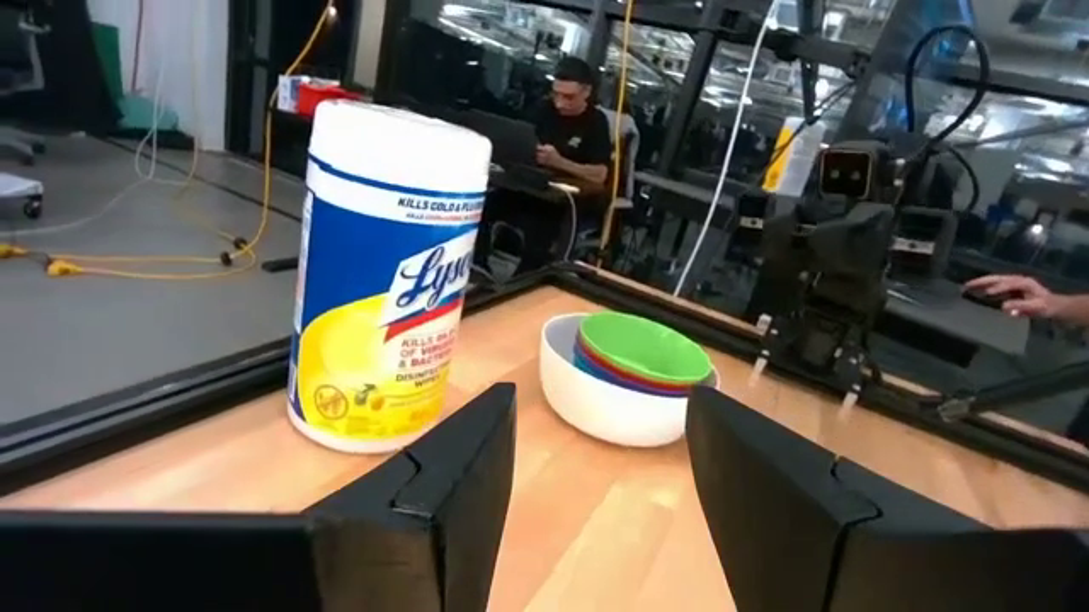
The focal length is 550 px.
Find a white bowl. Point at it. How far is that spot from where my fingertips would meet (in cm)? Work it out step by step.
Where the fingertips would meet: pixel (600, 407), depth ≈ 11.0 cm
White bowl: pixel (630, 417), depth ≈ 40.8 cm
Forward = object depth - fingertip depth = 40.8 - 11.0 = 29.8 cm
Right of the fingertips ≈ 5.0 cm
Down from the fingertips ≈ 5.9 cm
Straight-line distance = √(forward² + right² + down²) = √(29.8² + 5.0² + 5.9²) = 30.8 cm
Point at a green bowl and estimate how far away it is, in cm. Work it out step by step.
Position in the image: (652, 351)
Edges: (580, 325), (709, 373)
Size in pixels = √((709 - 580)² + (373 - 325)²) = 138 px
Actual size ≈ 11.3 cm
Depth = focal length · actual size / size in pixels = 550 · 11.3 / 138 = 45.0 cm
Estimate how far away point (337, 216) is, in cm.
29.4
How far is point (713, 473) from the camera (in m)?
0.091
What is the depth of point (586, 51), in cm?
324.4
